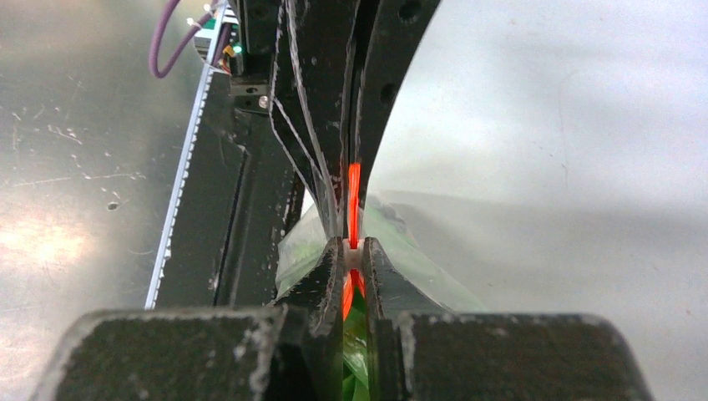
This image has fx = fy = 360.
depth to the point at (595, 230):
42 centimeters
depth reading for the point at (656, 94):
47 centimeters
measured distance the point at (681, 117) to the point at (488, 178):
28 centimeters
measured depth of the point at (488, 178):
43 centimeters
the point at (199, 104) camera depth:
42 centimeters
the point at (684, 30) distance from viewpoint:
49 centimeters
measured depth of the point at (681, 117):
46 centimeters
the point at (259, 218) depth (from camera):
40 centimeters
